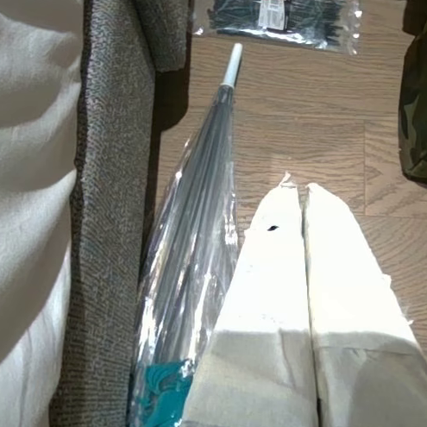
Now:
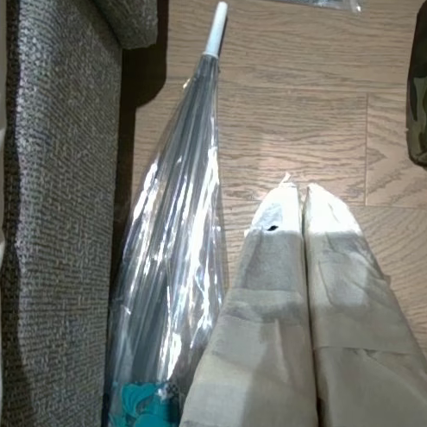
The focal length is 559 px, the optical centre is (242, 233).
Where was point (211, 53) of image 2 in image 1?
[228, 84]
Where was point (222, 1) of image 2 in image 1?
[237, 43]
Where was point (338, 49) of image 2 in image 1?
[337, 84]
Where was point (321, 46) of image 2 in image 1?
[322, 81]
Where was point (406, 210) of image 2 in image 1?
[402, 219]
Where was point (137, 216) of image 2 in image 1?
[161, 221]
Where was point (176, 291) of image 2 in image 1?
[197, 282]
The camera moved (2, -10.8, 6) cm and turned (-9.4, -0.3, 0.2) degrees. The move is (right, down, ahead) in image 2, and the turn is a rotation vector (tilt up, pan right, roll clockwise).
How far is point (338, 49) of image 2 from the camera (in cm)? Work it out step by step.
In image 1: (337, 84)
Lens distortion: small
Corrected for the turn = (337, 84) rotated by (9.4, 0.3, -0.2) degrees = (345, -20)
Disparity in y = -20 - 49 = -69 px
Pixels from centre = -20 - 233 = -253 px
Depth = (focal length × move down - pixels from centre × move ahead) / disparity = (559 × (-10.8) - (-253) × 6) / (-69) = (-6037.2 - (-1518)) / (-69) = -4519.2 / (-69) = 65.5 cm
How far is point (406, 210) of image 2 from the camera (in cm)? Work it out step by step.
In image 1: (402, 219)
Lens distortion: small
Corrected for the turn = (402, 219) rotated by (9.4, 0.3, -0.2) degrees = (408, 125)
Disparity in y = 125 - 210 = -85 px
Pixels from centre = 125 - 233 = -108 px
Depth = (focal length × move down - pixels from centre × move ahead) / disparity = (559 × (-10.8) - (-108) × 6) / (-85) = (-6037.2 - (-648)) / (-85) = -5389.2 / (-85) = 63.4 cm
